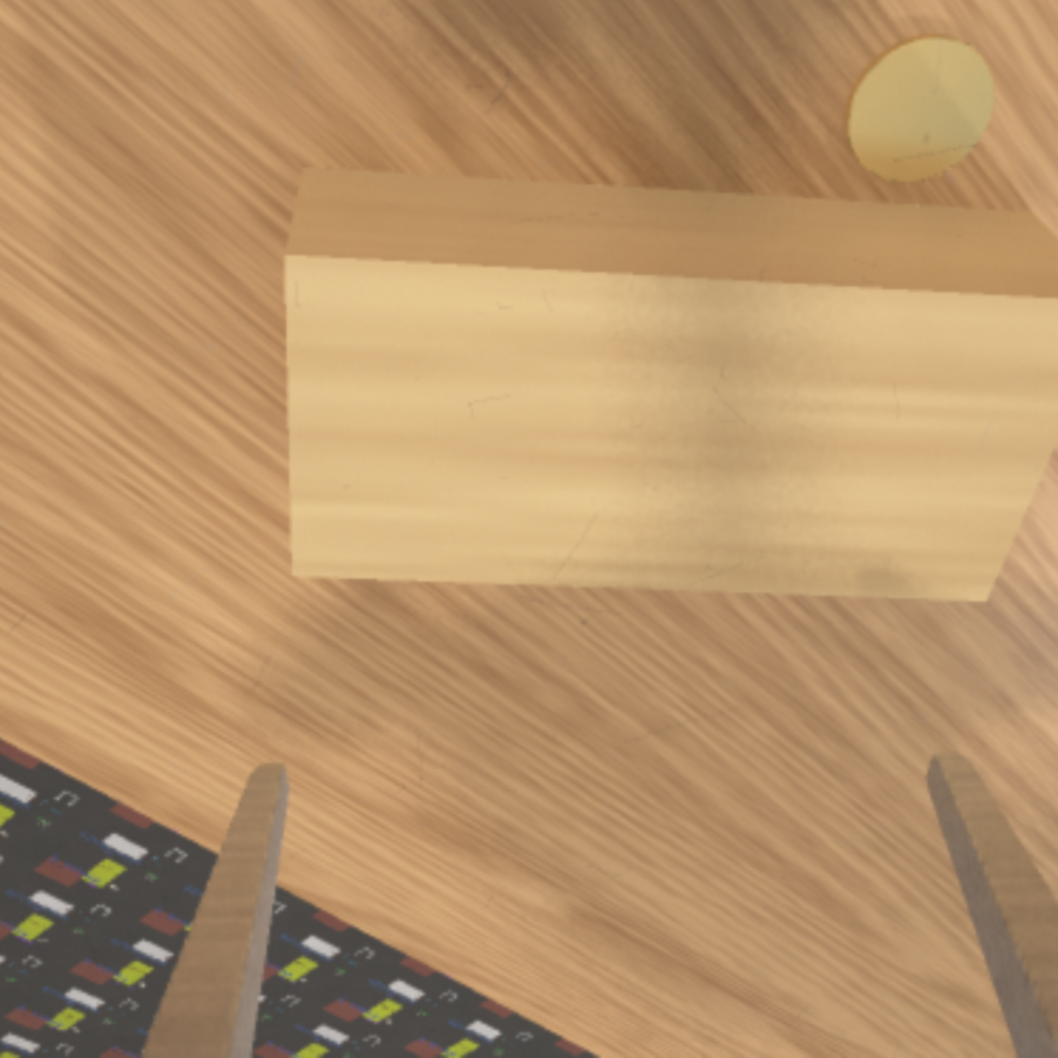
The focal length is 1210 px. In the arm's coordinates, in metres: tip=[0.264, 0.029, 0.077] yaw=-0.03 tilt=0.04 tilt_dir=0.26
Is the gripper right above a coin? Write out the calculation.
Coin: at (920, 109)
Going straight down, the gripper lands at: (568, 512)
Gap right in the image ≈ 0.047 m
Gap up in the image ≈ 0.044 m
Image right, in the arm's axes = (cos(yaw), sin(yaw)) = (cos(-0.03), sin(-0.03)) = (1.000, -0.030)
Image up, in the arm's axes = (-sin(yaw), cos(yaw)) = (0.030, 1.000)
Move = gap right · image right + gap up · image up = 0.047 · (1.000, -0.030) + 0.044 · (0.030, 1.000) = (0.048, 0.043) m
Target = tip + move = (0.264, 0.029) + (0.048, 0.043) = (0.312, 0.072) m
Length of the move = √(0.048² + 0.043²) = 0.064 m
Lined up (within 0.02 m)? 0.064 ≥ 0.02, so no
